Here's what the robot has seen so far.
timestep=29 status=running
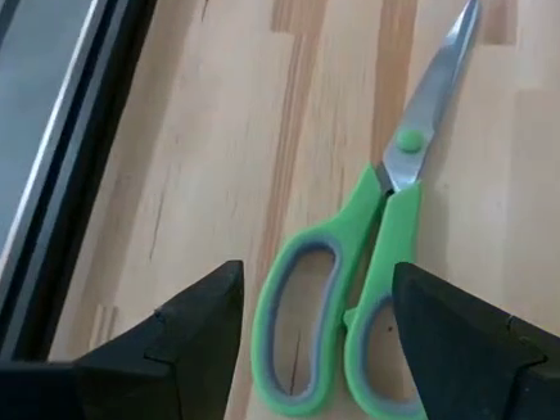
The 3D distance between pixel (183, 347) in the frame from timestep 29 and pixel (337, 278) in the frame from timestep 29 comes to ten centimetres.
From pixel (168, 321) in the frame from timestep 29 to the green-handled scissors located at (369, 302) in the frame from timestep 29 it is nine centimetres.
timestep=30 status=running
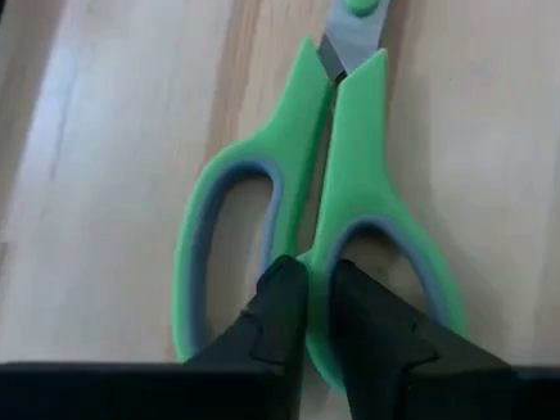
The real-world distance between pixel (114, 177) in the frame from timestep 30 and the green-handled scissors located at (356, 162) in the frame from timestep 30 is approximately seven centimetres.
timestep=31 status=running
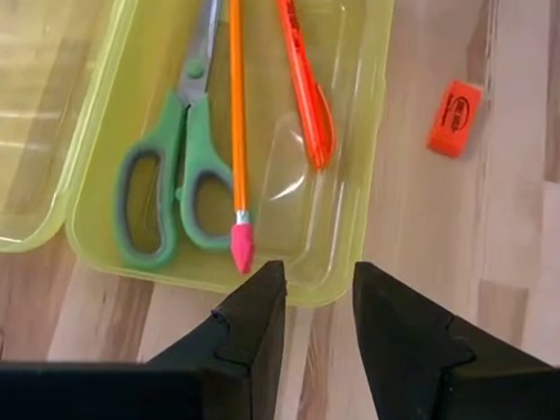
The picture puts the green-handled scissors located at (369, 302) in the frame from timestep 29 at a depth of fifteen centimetres.
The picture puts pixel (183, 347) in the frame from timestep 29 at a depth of six centimetres.
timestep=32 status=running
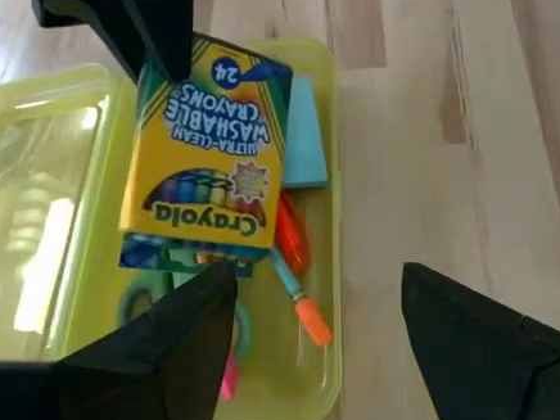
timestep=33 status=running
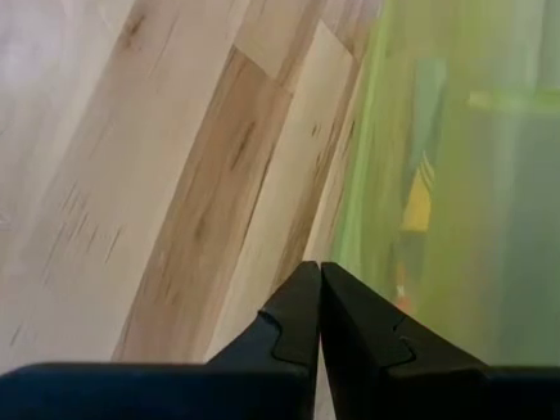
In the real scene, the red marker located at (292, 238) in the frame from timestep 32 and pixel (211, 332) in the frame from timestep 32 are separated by fifteen centimetres, point to point.
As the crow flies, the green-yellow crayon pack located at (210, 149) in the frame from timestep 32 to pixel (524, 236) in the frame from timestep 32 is seventeen centimetres.
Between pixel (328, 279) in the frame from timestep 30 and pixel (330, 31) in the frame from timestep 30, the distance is six centimetres.
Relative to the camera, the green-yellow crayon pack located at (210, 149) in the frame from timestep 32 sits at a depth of nineteen centimetres.
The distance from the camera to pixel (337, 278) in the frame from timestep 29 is fifteen centimetres.
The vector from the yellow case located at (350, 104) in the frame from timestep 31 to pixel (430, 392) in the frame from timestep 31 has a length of twenty-one centimetres.
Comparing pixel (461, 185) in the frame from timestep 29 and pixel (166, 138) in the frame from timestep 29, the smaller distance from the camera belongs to pixel (461, 185) in the frame from timestep 29.
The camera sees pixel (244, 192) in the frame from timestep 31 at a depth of twenty-three centimetres.
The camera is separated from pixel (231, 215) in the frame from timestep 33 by nineteen centimetres.
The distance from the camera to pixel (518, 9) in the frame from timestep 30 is ten centimetres.
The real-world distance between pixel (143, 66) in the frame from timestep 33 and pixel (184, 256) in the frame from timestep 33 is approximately eight centimetres.
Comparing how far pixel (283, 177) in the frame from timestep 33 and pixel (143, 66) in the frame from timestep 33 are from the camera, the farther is pixel (283, 177) in the frame from timestep 33.
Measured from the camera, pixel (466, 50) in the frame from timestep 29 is seventeen centimetres away.
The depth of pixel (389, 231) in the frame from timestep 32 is twenty-four centimetres.
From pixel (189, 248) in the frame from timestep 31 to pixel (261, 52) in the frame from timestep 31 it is thirteen centimetres.
